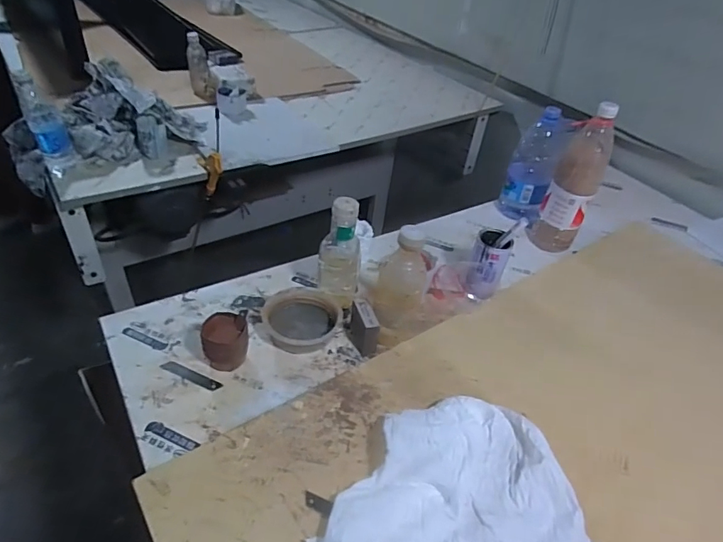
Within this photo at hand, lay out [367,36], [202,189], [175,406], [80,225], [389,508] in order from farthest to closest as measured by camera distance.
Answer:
[367,36]
[202,189]
[80,225]
[175,406]
[389,508]

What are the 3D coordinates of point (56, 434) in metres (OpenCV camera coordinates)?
(-0.976, 0.525, 1.469)

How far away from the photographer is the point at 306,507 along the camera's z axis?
561 millimetres

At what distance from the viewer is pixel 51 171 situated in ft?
3.370

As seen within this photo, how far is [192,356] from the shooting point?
2.394 feet

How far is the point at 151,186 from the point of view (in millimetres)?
1061

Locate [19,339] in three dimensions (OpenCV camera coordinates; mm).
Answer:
(-1276, 256, 1719)

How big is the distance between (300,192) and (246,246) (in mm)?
419

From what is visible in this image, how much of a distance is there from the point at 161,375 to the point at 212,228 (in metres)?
1.075

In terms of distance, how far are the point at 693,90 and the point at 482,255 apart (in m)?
0.840

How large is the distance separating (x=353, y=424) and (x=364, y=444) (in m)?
0.033

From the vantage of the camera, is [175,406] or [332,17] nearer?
[175,406]

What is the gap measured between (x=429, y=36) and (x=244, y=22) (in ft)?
2.914

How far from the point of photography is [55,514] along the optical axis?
1.400 m

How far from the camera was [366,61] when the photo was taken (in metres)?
1.980

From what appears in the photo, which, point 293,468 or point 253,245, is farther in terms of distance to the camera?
point 253,245

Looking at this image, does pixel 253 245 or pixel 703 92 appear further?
pixel 253 245

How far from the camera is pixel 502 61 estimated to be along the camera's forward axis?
1637 millimetres

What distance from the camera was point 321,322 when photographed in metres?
0.809

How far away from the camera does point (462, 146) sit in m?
1.884

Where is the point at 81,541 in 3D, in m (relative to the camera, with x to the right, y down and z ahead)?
(-0.855, 0.827, 1.391)

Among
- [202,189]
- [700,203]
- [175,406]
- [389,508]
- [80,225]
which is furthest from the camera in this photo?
[700,203]

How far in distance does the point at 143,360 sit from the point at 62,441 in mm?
1066
